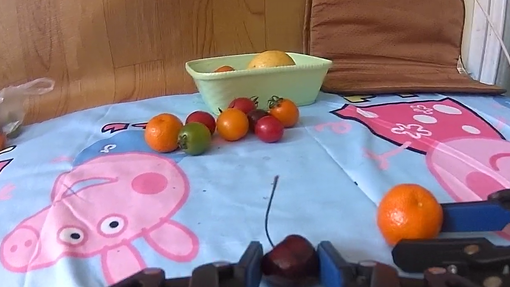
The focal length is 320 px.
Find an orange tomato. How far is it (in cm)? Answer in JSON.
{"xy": [231, 122], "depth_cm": 28.6}
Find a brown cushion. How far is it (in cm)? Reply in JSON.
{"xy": [389, 25], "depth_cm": 54.0}
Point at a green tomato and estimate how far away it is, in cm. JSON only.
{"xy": [193, 136], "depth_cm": 26.1}
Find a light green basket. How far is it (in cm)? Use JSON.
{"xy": [299, 82], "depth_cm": 36.4}
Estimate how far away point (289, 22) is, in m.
0.510
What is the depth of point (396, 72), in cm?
55.1
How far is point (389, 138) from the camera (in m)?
0.303
